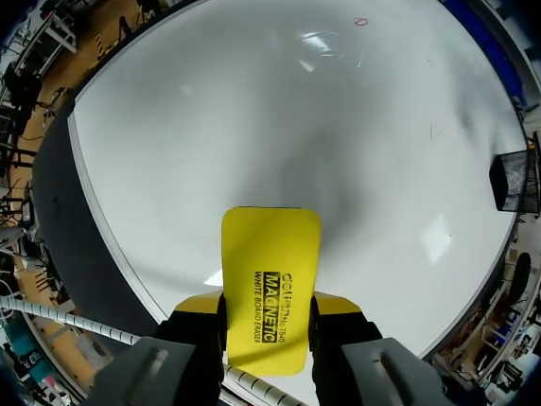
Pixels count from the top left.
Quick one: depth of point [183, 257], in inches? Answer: 6.0in, roughly.
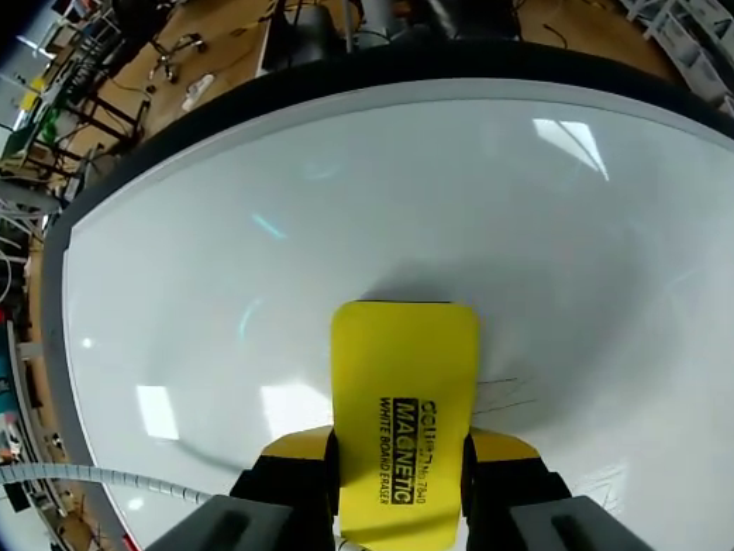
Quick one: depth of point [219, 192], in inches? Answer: 5.8in, roughly.
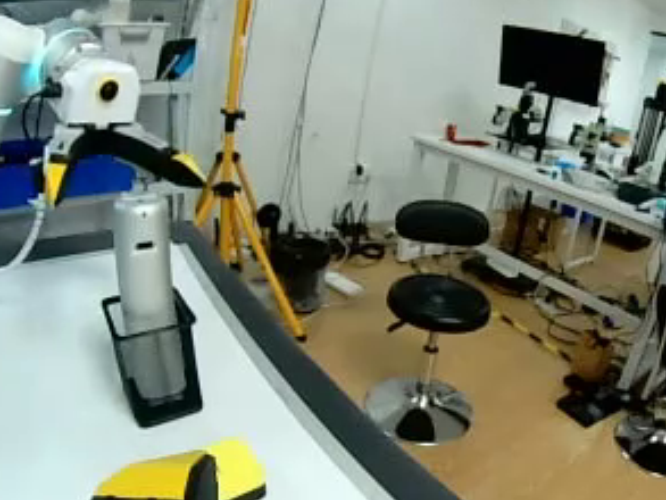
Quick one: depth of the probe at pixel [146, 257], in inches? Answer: 14.7in, roughly.
